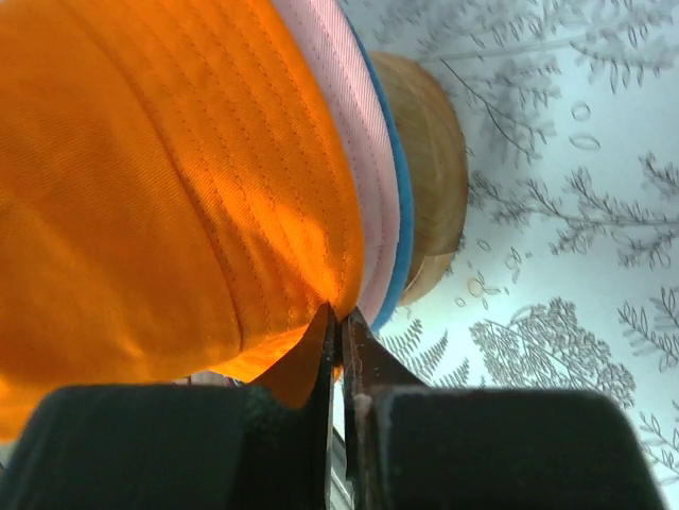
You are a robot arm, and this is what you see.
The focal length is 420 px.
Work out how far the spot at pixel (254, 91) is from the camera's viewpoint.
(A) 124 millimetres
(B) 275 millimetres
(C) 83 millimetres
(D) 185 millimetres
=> A
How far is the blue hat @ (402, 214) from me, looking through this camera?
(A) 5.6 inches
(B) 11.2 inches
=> A
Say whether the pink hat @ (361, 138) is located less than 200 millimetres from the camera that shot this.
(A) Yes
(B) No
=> A
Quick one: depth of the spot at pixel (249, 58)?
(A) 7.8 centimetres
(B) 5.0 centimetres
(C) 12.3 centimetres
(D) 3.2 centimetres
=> C
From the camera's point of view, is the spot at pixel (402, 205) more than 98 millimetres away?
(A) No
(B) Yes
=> B
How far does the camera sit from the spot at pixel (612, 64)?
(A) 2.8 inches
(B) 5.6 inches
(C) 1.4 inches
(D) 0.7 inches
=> B
